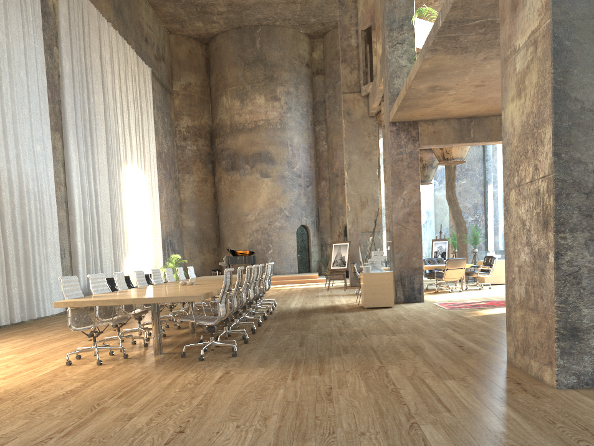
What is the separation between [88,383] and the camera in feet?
16.8

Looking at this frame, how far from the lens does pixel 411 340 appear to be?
670 centimetres

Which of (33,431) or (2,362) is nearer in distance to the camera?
(33,431)

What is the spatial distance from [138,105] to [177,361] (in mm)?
15821

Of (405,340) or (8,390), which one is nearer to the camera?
(8,390)

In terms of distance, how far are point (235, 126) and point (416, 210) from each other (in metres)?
15.7

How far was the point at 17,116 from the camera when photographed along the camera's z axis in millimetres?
11936

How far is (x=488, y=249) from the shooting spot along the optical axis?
27722 millimetres

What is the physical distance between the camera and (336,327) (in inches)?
329

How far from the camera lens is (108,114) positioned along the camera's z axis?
1718cm

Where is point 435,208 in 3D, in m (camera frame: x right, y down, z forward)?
(6.76, -0.67, 27.15)

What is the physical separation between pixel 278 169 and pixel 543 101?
70.7 ft

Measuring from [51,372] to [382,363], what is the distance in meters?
3.54

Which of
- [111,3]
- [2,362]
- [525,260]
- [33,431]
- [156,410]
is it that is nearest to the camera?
[33,431]

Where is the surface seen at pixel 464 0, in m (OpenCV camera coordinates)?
(1.86, -2.44, 6.49)

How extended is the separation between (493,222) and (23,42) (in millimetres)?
23800

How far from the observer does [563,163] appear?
4185mm

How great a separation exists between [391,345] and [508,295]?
1.70 m

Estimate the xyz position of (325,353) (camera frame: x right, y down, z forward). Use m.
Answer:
(0.32, 1.48, 6.08)

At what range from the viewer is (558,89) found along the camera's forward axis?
13.8 feet

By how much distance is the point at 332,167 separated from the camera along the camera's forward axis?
27.0m

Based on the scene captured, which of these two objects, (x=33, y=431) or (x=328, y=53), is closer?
(x=33, y=431)

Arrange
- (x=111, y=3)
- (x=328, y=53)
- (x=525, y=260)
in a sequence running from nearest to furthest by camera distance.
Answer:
(x=525, y=260) < (x=111, y=3) < (x=328, y=53)
